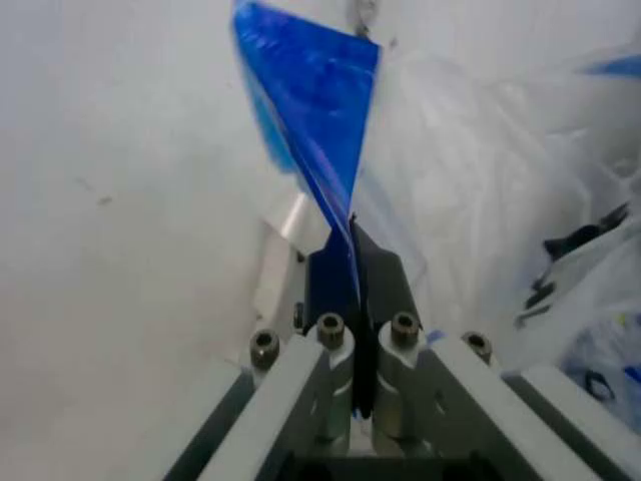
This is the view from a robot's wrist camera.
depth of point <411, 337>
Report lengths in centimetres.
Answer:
Around 8.8cm.
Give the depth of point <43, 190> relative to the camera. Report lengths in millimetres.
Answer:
290mm, roughly.
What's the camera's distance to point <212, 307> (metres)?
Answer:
Around 0.404m.
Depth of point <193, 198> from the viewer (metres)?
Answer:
Depth: 0.346m.
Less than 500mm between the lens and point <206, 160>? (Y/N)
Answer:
Y
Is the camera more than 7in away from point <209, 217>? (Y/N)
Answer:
Y
